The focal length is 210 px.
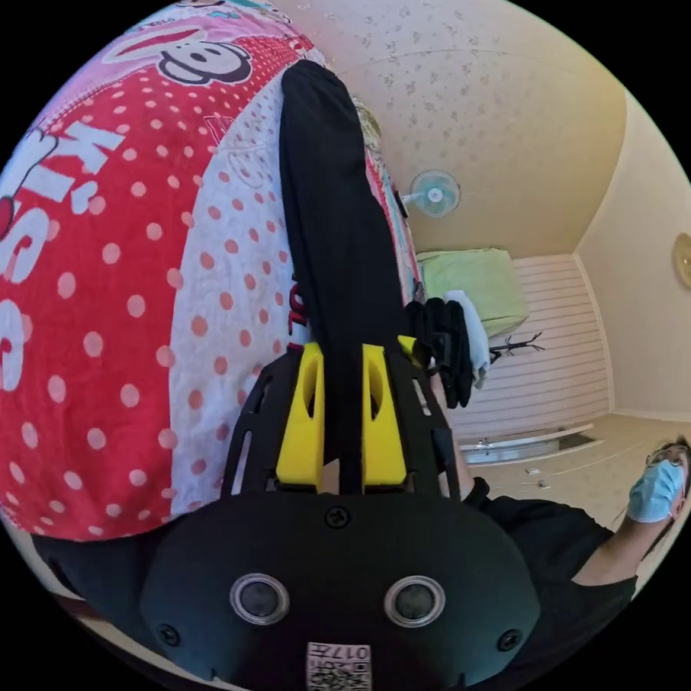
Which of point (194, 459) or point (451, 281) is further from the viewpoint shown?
point (451, 281)

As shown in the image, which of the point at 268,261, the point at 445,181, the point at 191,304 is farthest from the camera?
the point at 445,181

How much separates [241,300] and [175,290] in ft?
0.134

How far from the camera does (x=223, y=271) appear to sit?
10.3 cm

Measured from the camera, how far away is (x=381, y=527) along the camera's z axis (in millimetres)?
43

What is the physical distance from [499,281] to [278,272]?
9.619ft

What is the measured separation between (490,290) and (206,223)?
288.6 centimetres

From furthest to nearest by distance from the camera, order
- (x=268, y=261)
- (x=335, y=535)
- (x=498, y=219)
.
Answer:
(x=498, y=219) > (x=268, y=261) > (x=335, y=535)

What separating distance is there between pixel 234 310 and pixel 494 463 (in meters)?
2.345

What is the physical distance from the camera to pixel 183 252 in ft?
0.261

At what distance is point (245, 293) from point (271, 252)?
0.146ft

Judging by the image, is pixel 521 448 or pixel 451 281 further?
pixel 451 281

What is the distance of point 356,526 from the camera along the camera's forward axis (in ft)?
0.142

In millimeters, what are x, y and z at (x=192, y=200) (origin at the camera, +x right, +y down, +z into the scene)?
(-83, -79, 83)

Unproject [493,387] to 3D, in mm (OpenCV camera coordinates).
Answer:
(1886, 532, 2320)

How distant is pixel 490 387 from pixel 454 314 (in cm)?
222.1

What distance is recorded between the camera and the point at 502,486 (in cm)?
109.3

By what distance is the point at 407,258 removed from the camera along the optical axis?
3.807 feet

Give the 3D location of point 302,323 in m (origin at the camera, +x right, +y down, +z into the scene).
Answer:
(-0.035, -0.018, 0.175)

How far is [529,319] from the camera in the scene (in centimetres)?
217.8

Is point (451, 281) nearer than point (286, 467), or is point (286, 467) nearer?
point (286, 467)

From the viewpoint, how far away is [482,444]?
182.4cm

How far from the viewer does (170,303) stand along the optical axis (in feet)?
0.242
